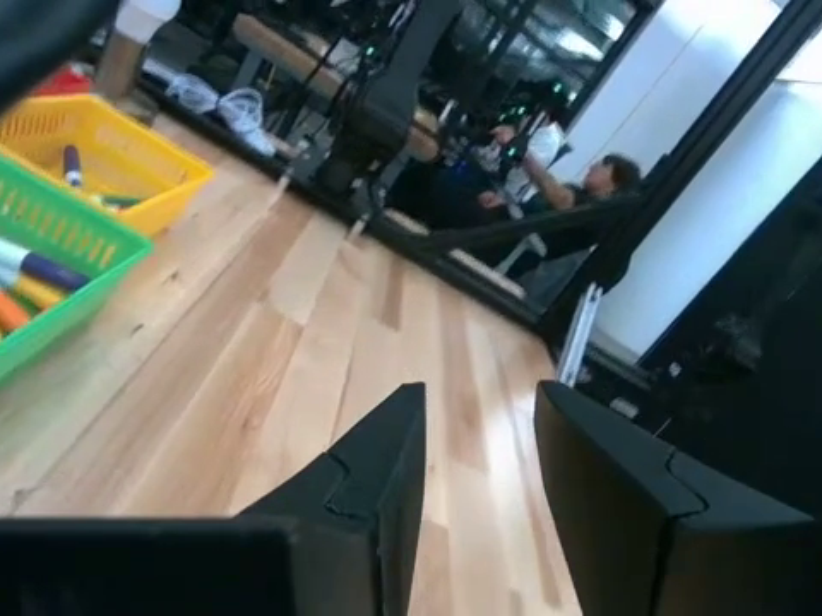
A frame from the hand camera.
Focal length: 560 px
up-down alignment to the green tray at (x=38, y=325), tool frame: 2.6cm down
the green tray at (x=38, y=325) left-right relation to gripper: Left
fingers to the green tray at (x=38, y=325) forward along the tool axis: 11.1cm
